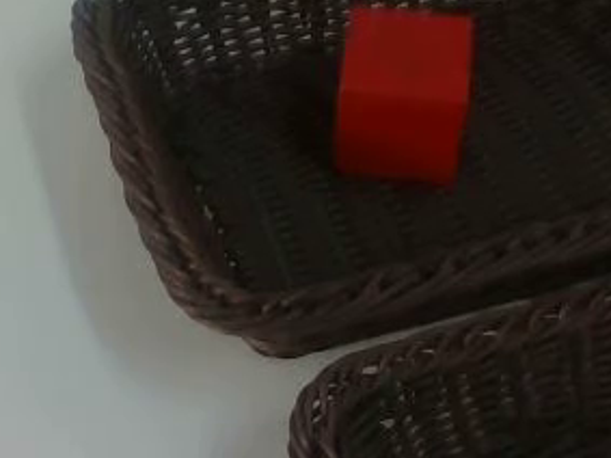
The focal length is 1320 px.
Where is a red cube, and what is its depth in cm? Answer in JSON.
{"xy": [406, 59], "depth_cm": 51.8}
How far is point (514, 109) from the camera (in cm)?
57.6
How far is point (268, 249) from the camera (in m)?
0.530
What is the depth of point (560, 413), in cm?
48.1
